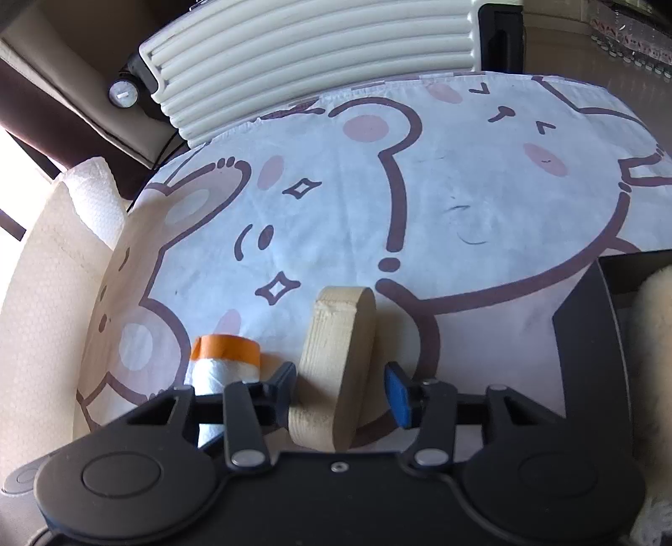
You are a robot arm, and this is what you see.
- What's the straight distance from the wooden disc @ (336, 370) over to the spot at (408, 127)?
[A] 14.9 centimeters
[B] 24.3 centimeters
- B
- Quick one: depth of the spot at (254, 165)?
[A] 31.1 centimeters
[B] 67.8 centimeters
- A
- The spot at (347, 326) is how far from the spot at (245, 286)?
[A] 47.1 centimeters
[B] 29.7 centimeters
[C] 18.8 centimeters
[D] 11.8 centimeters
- D
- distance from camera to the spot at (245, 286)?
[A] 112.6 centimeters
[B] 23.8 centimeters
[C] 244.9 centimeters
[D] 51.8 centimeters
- B
